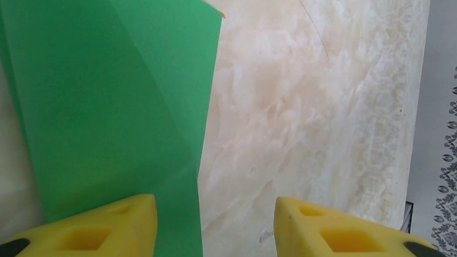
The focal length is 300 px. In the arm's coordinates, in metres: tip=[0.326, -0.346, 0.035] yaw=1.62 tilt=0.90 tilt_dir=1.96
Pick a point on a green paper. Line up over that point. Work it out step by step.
Green paper: at (106, 47)
Spot straight below the gripper: (176, 192)
Offset right in the picture ≈ -0.024 m
Offset up in the picture ≈ 0.049 m
Picture right, in the arm's axes = (cos(yaw), sin(yaw)) = (cos(1.62), sin(1.62)) = (-0.049, 0.999)
Picture up, in the arm's axes = (-sin(yaw), cos(yaw)) = (-0.999, -0.049)
Move = offset right × picture right + offset up × picture up = -0.024 × (-0.049, 0.999) + 0.049 × (-0.999, -0.049) = (-0.048, -0.026) m
Target = tip + move = (0.326, -0.346) + (-0.048, -0.026) = (0.278, -0.372) m
Distance to move = √((-0.048)² + (-0.026)²) = 0.055 m
Lined up before moving (within 0.02 m)? 0.055 ≥ 0.02, so no
